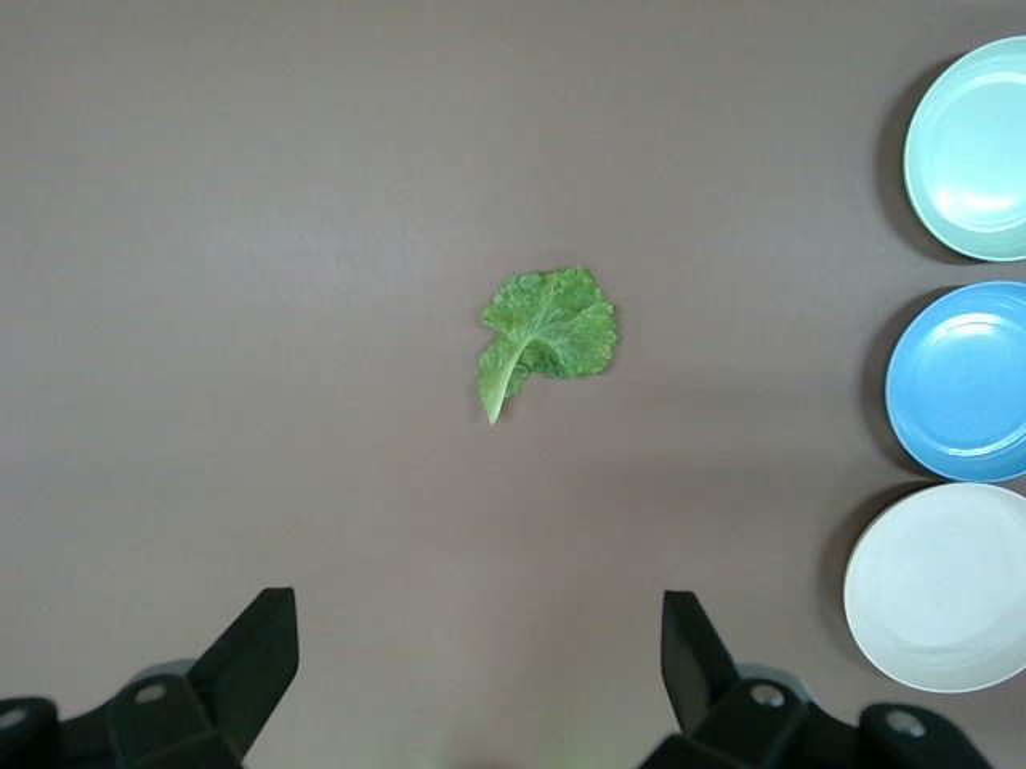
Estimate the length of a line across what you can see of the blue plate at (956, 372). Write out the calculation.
Physical span ≈ 18.7 cm
Edges: (955, 290), (955, 479)
Span in pixels = 479 − 290 = 189 px
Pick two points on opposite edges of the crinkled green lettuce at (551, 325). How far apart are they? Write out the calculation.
Physical span ≈ 14.0 cm
Edges: (478, 361), (605, 300)
Span in pixels = √((605 − 478)² + (361 − 300)²) = 141 px
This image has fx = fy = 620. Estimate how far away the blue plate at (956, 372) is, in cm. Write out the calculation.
Depth = focal length × physical span ÷ span in pixels = 620 × 18.7 ÷ 189 = 61.3 cm
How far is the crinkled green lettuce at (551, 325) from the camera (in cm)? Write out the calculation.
Depth = focal length × physical span ÷ span in pixels = 620 × 14.0 ÷ 141 = 61.6 cm
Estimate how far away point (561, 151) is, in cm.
60.3
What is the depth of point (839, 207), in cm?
60.4
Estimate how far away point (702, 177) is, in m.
0.60
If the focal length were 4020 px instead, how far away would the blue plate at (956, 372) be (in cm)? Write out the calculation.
Depth = focal length × physical span ÷ span in pixels = 4020 × 18.7 ÷ 189 = 397.7 cm
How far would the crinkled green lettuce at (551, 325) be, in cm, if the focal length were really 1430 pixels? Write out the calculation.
Depth = focal length × physical span ÷ span in pixels = 1430 × 14.0 ÷ 141 = 142.0 cm
